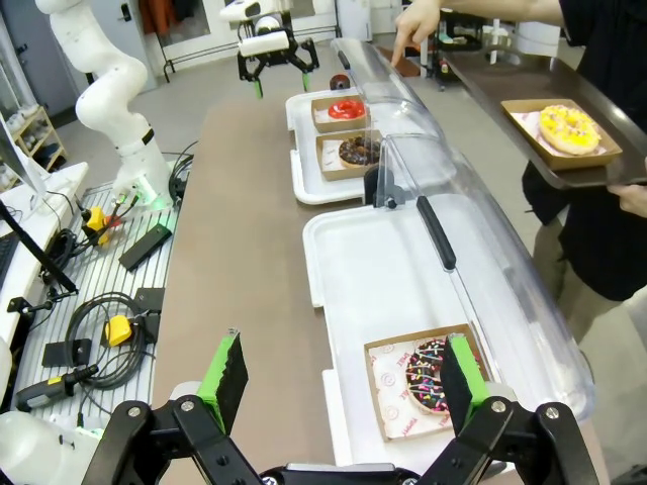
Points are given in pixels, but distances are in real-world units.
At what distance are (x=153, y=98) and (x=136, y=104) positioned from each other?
0.626ft

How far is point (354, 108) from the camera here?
0.841 metres

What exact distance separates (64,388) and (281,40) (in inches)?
30.22

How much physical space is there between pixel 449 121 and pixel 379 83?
6.816 feet

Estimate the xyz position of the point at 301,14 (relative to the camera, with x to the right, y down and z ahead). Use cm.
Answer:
(-25.5, -265.5, 351.2)

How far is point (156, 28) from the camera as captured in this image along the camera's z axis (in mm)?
3208

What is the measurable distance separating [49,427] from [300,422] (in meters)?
0.383

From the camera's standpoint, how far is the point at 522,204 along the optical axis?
1.826m

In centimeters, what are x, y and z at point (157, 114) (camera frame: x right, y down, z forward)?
(-154.8, -126.3, 298.6)

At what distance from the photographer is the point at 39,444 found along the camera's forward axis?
0.334m

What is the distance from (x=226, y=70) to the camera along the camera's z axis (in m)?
3.475

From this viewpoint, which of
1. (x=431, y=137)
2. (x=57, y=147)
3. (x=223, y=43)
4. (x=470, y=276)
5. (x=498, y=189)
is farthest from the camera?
(x=223, y=43)

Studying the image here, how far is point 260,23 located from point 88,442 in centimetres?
73.7

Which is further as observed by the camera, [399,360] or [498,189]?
[498,189]

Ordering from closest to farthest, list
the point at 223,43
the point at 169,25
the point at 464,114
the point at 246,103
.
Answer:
the point at 246,103
the point at 464,114
the point at 169,25
the point at 223,43

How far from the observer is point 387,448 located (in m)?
0.382

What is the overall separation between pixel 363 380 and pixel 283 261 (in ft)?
0.802

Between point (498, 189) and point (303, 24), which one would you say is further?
point (303, 24)

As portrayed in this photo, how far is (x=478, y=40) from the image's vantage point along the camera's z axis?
2.579m

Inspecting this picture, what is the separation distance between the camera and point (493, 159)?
210.8 centimetres

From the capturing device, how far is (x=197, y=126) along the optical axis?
2.670 meters

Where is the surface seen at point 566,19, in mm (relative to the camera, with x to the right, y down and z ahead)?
(460, -440, 481)

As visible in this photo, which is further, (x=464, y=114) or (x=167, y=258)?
(x=464, y=114)
